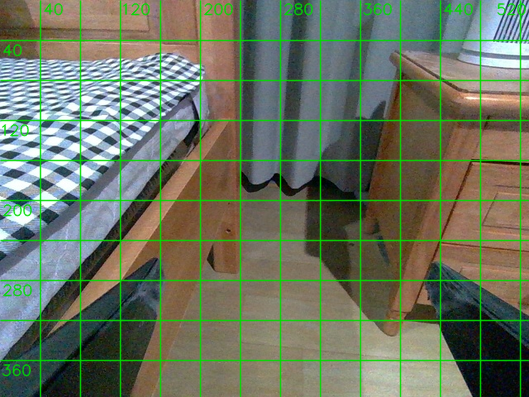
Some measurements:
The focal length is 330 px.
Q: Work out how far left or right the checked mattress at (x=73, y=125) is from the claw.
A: 17.1 centimeters left
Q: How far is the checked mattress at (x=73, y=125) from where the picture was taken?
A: Approx. 27.9 centimeters
